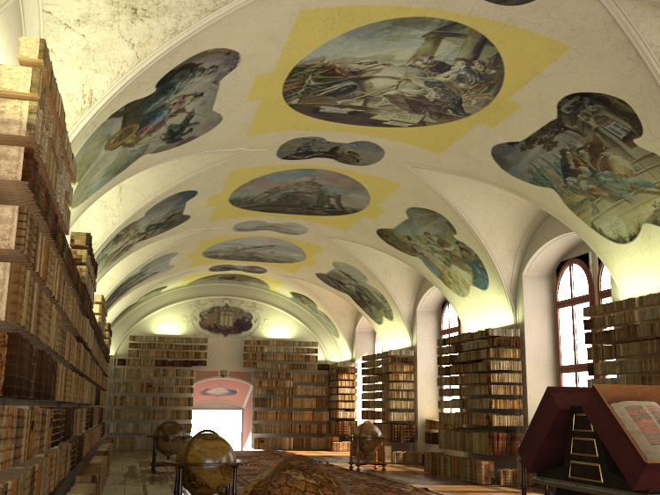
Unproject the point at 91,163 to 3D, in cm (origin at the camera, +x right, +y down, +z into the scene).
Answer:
(-369, -129, 1205)

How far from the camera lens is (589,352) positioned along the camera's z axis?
15446 millimetres

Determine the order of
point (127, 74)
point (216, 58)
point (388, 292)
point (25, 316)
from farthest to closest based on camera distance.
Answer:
1. point (388, 292)
2. point (216, 58)
3. point (127, 74)
4. point (25, 316)

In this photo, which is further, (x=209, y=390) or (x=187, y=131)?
(x=209, y=390)

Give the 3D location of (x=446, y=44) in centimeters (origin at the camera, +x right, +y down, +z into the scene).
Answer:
(186, -325, 1242)

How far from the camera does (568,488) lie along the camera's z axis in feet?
21.0

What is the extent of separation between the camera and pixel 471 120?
15013 millimetres

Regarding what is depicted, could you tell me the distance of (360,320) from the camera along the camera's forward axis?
34729 mm

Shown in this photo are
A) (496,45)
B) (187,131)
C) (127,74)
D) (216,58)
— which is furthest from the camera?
(187,131)

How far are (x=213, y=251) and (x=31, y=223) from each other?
22194 millimetres

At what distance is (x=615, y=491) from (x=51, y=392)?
20.8 ft

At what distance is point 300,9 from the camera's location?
35.4 ft

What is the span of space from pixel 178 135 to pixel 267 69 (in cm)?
246

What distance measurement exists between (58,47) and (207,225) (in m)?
14.0

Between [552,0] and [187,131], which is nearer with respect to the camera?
[552,0]

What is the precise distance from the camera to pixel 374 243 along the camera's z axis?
24319mm

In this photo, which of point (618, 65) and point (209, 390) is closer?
point (618, 65)

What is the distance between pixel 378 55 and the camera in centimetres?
1285

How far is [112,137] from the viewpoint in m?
11.9

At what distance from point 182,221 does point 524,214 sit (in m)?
9.33

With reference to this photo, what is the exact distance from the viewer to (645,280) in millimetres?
15153

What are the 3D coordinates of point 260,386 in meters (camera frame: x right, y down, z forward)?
(-3.09, 6.21, 34.94)

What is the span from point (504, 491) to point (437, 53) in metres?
10.1
